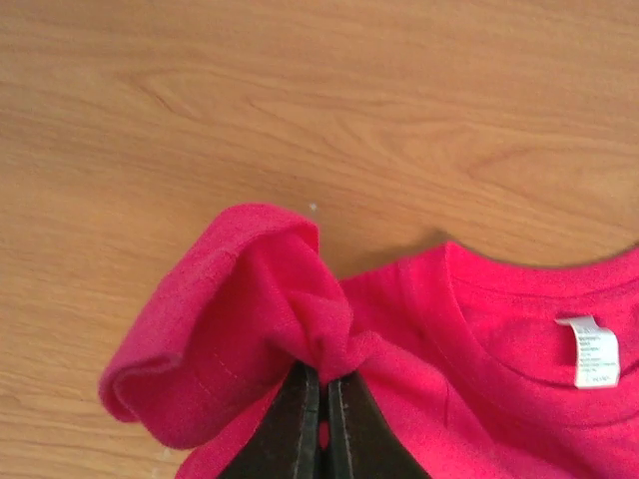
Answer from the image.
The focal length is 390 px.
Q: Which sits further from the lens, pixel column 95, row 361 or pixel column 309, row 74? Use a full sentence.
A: Between pixel column 309, row 74 and pixel column 95, row 361, the greater distance from the camera belongs to pixel column 309, row 74.
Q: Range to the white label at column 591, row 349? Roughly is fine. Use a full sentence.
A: The z-distance from the camera to the white label at column 591, row 349 is 21 cm.
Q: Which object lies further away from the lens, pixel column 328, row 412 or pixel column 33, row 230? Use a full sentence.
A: Comparing pixel column 33, row 230 and pixel column 328, row 412, the more distant object is pixel column 33, row 230.
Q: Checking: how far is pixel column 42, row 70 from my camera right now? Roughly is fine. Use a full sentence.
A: Pixel column 42, row 70 lies at roughly 23 cm from the camera.
